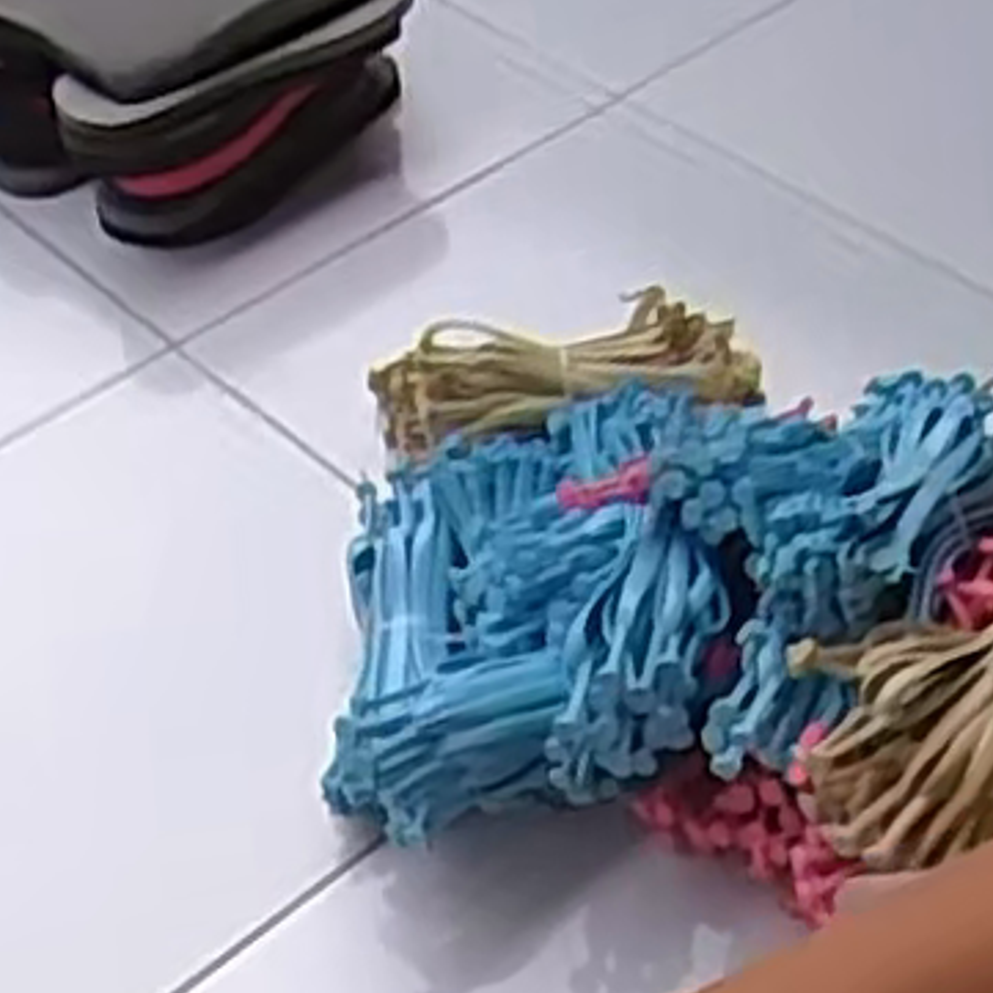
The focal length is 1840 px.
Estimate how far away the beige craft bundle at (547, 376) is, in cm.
108.4
